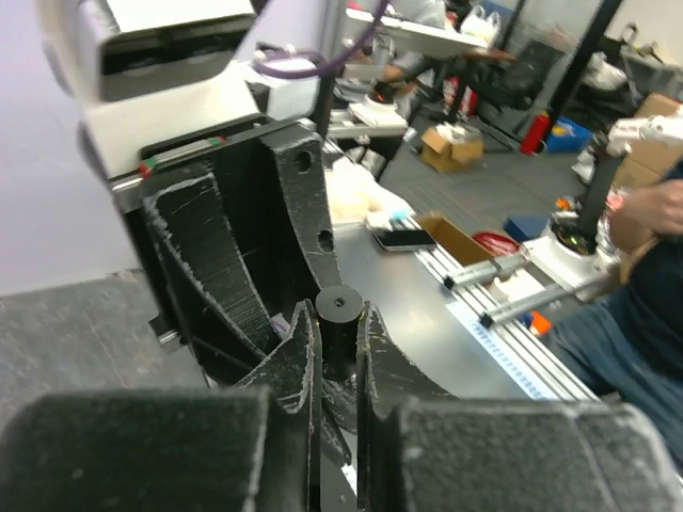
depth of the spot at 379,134 1.5 m
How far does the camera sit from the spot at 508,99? 3.6 m
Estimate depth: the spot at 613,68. 3.5 m
